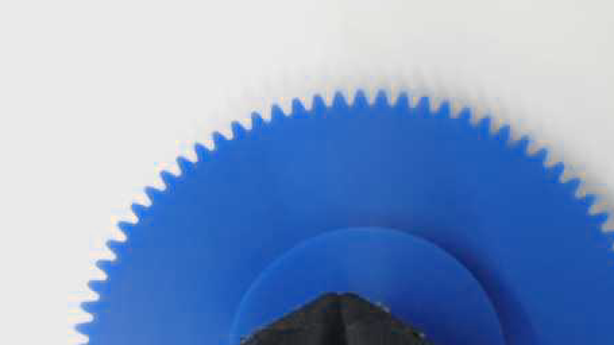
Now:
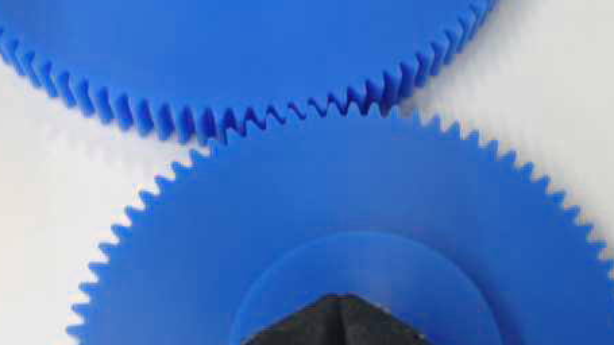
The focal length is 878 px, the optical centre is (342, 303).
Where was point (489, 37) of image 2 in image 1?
out of view
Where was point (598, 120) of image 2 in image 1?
out of view
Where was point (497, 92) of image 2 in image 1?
out of view
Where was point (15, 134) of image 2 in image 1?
out of view
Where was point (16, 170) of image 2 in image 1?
out of view
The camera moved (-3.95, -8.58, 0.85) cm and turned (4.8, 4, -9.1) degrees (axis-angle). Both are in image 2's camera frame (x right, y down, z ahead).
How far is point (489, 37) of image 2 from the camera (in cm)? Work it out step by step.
Match in image 1: out of view, so can't triangulate
Estimated depth ≈ 21.3 cm
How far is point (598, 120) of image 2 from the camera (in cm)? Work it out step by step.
Match in image 1: out of view, so can't triangulate
Estimated depth ≈ 21.1 cm
